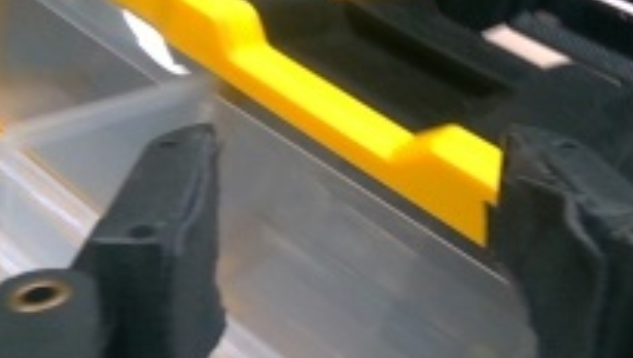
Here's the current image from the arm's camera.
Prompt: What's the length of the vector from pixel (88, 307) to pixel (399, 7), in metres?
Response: around 0.204 metres

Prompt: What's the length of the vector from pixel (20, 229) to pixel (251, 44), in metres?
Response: around 0.084 metres

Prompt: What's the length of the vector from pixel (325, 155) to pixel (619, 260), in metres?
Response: around 0.109 metres

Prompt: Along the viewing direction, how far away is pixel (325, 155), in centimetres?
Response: around 17.8 centimetres

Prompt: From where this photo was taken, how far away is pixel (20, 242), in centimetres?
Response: around 12.9 centimetres

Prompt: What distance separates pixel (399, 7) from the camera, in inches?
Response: around 9.7 inches

